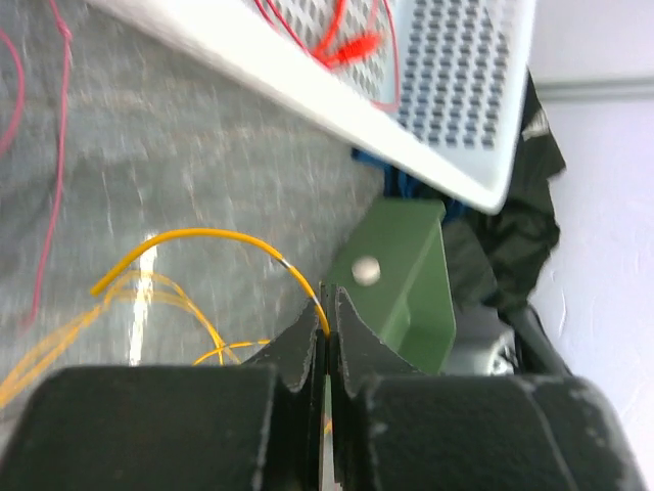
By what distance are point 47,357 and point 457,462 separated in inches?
7.22

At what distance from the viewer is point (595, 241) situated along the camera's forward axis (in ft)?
2.02

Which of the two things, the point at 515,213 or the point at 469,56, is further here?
the point at 515,213

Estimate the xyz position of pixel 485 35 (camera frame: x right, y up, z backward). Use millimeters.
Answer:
(120, 166, -312)

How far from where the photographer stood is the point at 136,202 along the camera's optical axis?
18.3cm

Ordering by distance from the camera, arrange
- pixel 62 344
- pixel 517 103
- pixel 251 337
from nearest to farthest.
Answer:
pixel 62 344, pixel 251 337, pixel 517 103

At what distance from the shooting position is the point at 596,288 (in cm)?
61.0

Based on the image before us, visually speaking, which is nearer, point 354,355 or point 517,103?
point 354,355

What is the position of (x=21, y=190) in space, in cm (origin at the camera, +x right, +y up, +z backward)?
(-11.4, 2.1, -14.5)

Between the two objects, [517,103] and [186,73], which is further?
[517,103]

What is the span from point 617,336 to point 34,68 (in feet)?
2.38

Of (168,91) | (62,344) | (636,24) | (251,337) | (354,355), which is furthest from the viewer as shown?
(636,24)

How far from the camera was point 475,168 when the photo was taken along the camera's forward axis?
0.998 ft

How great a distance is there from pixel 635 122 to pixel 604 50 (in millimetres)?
135

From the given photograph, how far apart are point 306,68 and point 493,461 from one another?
99 mm

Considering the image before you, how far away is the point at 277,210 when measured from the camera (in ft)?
0.87

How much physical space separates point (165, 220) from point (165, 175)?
2.2cm

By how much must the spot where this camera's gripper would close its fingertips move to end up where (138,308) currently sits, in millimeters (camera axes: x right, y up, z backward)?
(-92, -11, -42)

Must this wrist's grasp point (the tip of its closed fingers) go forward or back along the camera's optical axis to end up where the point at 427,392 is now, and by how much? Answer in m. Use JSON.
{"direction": "back", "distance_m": 0.117}

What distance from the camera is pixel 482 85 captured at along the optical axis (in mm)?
311

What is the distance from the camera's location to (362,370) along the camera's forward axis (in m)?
0.07

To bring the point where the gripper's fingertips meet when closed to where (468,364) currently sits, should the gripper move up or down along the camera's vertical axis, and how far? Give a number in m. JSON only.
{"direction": "down", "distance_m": 0.121}

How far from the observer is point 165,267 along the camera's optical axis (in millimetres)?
200

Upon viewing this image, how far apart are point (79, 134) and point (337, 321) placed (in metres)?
0.13

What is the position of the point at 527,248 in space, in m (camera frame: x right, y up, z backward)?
(0.268, -0.001, -0.549)

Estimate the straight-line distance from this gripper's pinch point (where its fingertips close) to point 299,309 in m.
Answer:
0.16

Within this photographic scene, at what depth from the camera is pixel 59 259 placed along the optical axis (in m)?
0.16
